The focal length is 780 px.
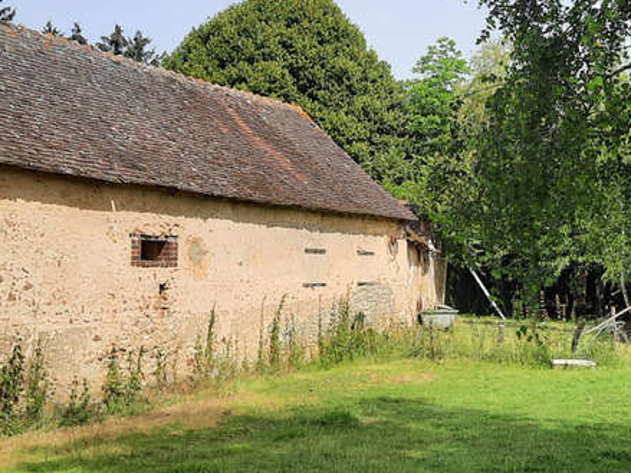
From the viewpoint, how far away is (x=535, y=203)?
5.99 m

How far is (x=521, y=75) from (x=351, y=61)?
27.8 m

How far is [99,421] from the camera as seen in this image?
38.7ft

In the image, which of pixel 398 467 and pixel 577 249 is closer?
pixel 398 467

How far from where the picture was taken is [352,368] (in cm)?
1685

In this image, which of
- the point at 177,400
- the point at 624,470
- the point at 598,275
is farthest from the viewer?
the point at 598,275

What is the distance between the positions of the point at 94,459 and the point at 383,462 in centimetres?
335

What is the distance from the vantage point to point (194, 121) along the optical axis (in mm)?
17153

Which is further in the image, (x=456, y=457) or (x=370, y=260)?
(x=370, y=260)

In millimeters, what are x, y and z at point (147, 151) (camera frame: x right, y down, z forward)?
(-2938, -1537, 14192)

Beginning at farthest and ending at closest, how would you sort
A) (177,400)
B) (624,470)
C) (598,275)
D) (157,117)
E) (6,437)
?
1. (598,275)
2. (157,117)
3. (177,400)
4. (6,437)
5. (624,470)

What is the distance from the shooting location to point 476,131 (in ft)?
21.3

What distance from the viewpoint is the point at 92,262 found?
1245cm

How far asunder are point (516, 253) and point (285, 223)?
32.9 ft

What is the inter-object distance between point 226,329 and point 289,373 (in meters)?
1.84

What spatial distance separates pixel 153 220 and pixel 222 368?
3.19 metres

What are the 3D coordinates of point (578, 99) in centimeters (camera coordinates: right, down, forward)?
(199, -103, 569)

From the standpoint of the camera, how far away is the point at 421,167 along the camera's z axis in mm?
32177

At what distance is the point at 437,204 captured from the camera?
23.3 feet

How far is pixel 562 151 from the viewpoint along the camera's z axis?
573 cm

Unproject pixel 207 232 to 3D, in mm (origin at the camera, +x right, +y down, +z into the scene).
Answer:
(-1907, -106, 14485)

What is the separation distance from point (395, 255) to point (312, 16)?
1520 cm
